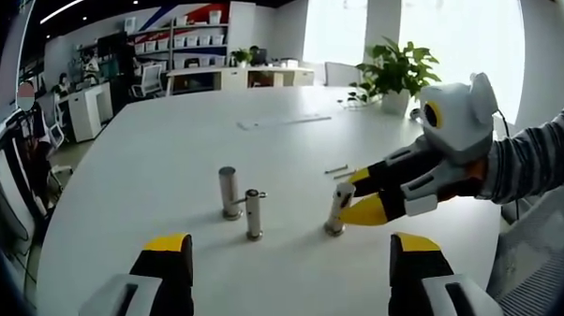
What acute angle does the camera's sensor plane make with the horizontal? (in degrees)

61 degrees

